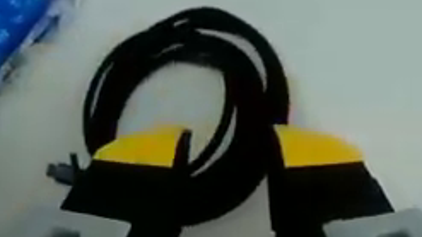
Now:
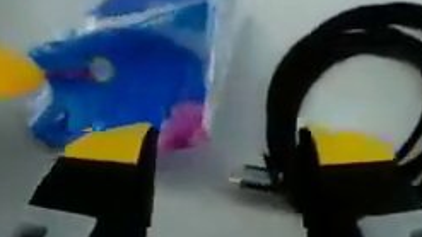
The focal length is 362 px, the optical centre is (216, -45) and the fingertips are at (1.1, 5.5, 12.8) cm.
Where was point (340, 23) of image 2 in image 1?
[158, 30]
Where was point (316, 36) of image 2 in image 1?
[135, 42]
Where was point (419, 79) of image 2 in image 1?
[221, 83]
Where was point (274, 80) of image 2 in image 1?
[92, 84]
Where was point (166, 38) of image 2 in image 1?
[15, 39]
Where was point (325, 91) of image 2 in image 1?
[139, 95]
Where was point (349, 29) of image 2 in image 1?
[165, 35]
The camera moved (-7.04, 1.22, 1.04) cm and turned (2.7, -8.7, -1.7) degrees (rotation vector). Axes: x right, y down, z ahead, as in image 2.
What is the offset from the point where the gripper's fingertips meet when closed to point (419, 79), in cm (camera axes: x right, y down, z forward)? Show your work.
Match in image 1: (221, 83)
Lens distortion: too large to triangulate
Estimated depth ≈ 15.0 cm
Right of the camera ≈ 9.9 cm
Down from the camera ≈ 6.1 cm
Offset = (right, down, depth) - fingertips = (9.9, 6.1, 15.0) - (1.1, 5.5, 12.8) = (8.8, 0.6, 2.2) cm
Is that point where the fingertips would close? no
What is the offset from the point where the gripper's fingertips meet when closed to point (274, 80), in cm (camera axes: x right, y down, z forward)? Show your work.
Match in image 1: (92, 84)
Lens distortion: too large to triangulate
Estimated depth ≈ 17.4 cm
Right of the camera ≈ 2.9 cm
Down from the camera ≈ 6.4 cm
Offset = (right, down, depth) - fingertips = (2.9, 6.4, 17.4) - (1.1, 5.5, 12.8) = (1.8, 0.9, 4.6) cm
Is that point where the fingertips would close? no
